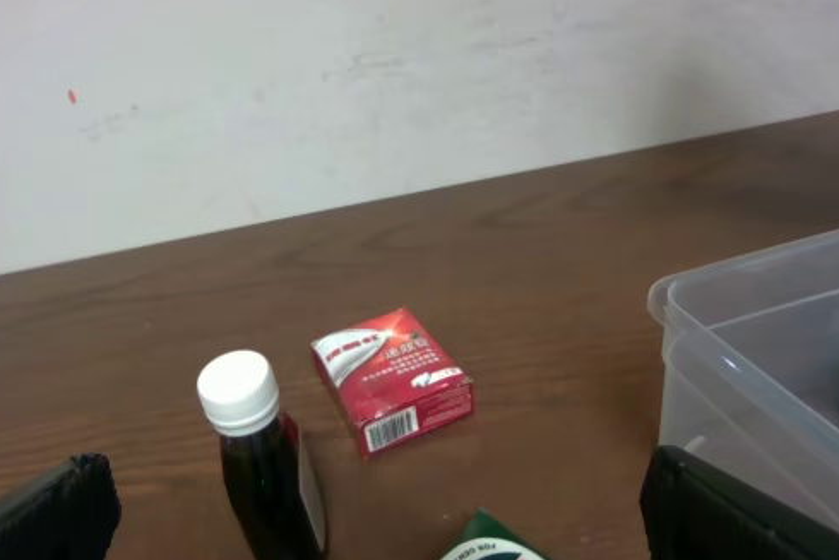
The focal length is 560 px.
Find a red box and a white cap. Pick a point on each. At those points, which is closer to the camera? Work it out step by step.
Red box: at (401, 386), depth ~ 31.5 cm
White cap: at (237, 384), depth ~ 22.0 cm
Comparison: 22.0 < 31.5
Answer: white cap
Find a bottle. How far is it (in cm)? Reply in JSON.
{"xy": [271, 487], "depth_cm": 23.1}
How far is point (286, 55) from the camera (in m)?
0.533
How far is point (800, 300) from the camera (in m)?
0.276
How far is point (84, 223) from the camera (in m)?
0.594
